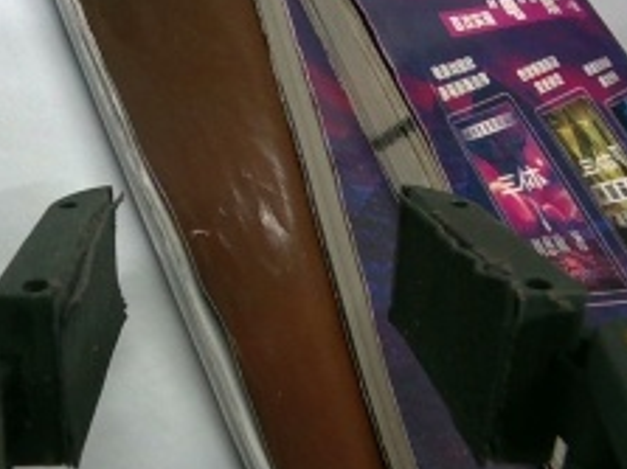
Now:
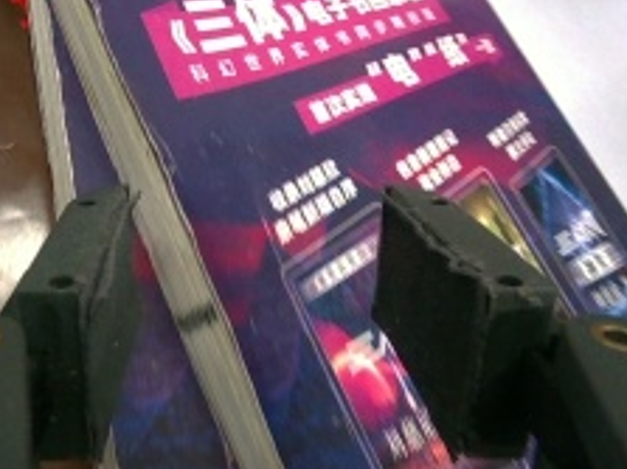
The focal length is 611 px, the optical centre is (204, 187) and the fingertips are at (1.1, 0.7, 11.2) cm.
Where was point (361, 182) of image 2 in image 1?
[492, 77]
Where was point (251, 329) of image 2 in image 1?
[435, 144]
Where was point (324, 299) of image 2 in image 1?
[478, 143]
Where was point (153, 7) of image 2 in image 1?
out of view
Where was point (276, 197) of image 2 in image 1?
[436, 71]
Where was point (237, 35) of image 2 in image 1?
out of view
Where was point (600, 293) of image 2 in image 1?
out of view
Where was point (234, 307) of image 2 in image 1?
[420, 130]
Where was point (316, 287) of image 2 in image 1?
[471, 134]
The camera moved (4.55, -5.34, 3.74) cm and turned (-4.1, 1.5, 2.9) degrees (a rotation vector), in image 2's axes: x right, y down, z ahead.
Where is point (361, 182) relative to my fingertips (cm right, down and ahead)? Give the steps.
Same point in image 1: (492, 77)
Lens distortion: small
Without the rotation = (492, 77) rotated by (4.1, -1.5, -2.9) degrees = (470, 19)
Parallax in y = 19 - 182 = -163 px
Pixels from centre = 19 - 187 = -168 px
Depth = (focal length * move down - pixels from centre * move ahead) / parallax = (611 * (-5.34) - (-168) * 3.74) / (-163) = (-3262.74 - (-628.32)) / (-163) = -2634.42 / (-163) = 16.2 cm
Right of the camera = (x - centre x) * depth / focal length = (361 - 204) * 16.2 / 611 = 4.2 cm
Down from the camera = (y - centre y) * depth / focal length = (182 - 187) * 16.2 / 611 = -0.1 cm
From the fingertips = (right, down, depth) - fingertips = (4.2, -0.1, 16.2) - (1.1, 0.7, 11.2) = (3.1, -0.8, 5.0) cm
Between the fingers? no
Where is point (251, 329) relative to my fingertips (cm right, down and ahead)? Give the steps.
Same point in image 1: (435, 144)
Lens distortion: small
Without the rotation = (435, 144) rotated by (4.1, -1.5, -2.9) degrees = (415, 89)
Parallax in y = 89 - 329 = -240 px
Pixels from centre = 89 - 187 = -98 px
Depth = (focal length * move down - pixels from centre * move ahead) / parallax = (611 * (-5.34) - (-98) * 3.74) / (-240) = (-3262.74 - (-366.52)) / (-240) = -2896.22 / (-240) = 12.1 cm
Right of the camera = (x - centre x) * depth / focal length = (251 - 204) * 12.1 / 611 = 0.9 cm
Down from the camera = (y - centre y) * depth / focal length = (329 - 187) * 12.1 / 611 = 2.8 cm
From the fingertips = (right, down, depth) - fingertips = (0.9, 2.8, 12.1) - (1.1, 0.7, 11.2) = (-0.2, 2.1, 0.9) cm
Between the fingers? no
